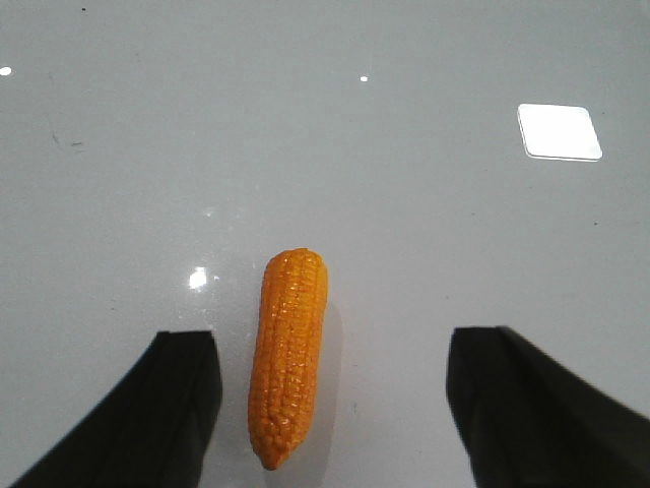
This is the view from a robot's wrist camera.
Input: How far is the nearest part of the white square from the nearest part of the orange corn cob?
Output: About 23.9 centimeters.
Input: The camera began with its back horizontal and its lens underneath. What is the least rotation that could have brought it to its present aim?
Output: About 35 degrees.
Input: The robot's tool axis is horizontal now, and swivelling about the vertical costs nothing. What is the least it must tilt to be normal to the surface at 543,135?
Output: About 89 degrees.
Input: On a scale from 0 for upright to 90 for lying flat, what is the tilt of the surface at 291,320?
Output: About 82 degrees.
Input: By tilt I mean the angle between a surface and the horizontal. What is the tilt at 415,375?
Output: About 0 degrees.
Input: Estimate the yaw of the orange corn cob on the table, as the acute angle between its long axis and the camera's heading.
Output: About 1 degree.
